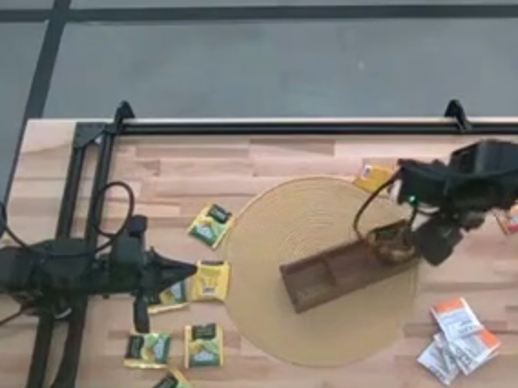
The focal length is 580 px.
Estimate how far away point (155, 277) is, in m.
0.887
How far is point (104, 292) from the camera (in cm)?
88.2
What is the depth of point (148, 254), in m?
0.918
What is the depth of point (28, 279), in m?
0.847
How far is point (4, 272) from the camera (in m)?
0.846
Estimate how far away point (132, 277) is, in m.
0.873
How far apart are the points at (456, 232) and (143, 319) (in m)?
0.487
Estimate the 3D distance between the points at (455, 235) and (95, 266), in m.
0.547
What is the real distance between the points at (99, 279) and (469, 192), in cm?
54.5
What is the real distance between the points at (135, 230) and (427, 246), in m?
0.455
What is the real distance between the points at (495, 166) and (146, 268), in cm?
54.6
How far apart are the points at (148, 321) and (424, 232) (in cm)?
43.0
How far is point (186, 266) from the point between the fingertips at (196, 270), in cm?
1.7
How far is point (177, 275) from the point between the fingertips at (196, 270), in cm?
3.3
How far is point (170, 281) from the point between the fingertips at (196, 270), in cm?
4.3
